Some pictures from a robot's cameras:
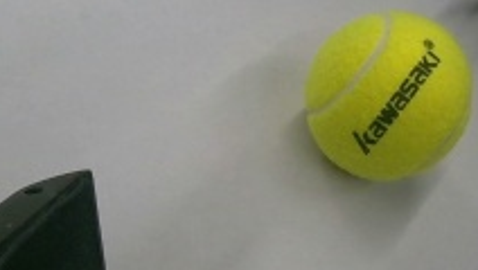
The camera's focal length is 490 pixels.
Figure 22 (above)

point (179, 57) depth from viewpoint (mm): 225
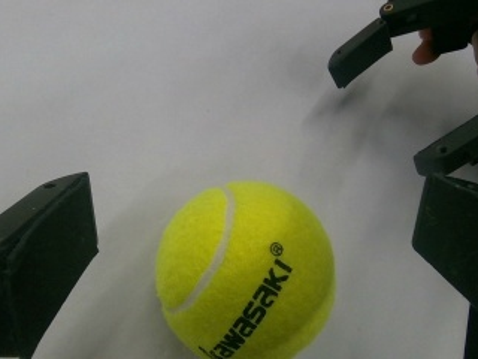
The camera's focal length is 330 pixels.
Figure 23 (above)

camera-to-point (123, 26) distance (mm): 211
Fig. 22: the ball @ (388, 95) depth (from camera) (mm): 167
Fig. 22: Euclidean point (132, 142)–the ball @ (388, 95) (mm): 98
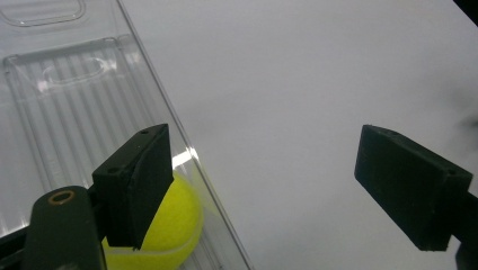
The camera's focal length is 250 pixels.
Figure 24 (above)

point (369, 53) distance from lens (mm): 336
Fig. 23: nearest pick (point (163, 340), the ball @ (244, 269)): ball @ (244, 269)
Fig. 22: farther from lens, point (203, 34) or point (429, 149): point (203, 34)
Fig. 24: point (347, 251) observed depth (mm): 225
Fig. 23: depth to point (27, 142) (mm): 155
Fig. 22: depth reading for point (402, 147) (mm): 171
